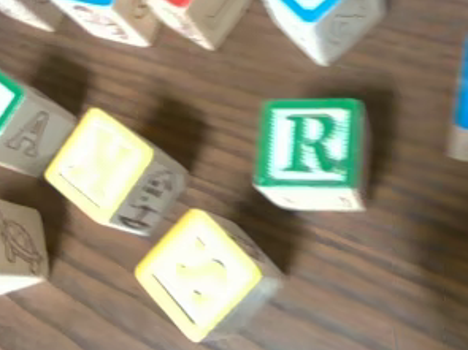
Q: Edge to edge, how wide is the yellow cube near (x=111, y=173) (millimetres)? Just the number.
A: 40
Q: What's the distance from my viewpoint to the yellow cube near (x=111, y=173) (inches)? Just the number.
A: 6.6
